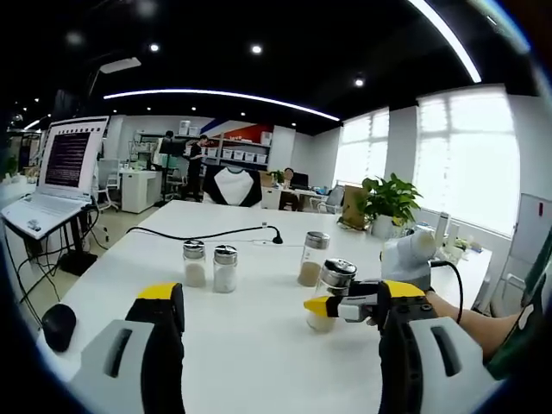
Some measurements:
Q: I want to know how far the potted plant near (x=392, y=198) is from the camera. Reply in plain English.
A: The distance from the camera to the potted plant near (x=392, y=198) is 2.7 ft.
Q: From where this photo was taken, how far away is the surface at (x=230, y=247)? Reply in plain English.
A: Seen from the camera, the surface at (x=230, y=247) lies at a depth of 1.1 ft.
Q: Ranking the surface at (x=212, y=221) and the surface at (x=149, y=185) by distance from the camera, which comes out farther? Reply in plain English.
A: Out of the surface at (x=212, y=221) and the surface at (x=149, y=185), the one further from the camera is the surface at (x=149, y=185).
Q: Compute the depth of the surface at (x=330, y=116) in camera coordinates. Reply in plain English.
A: From where the picture was taken, the surface at (x=330, y=116) is about 12.1 ft away.
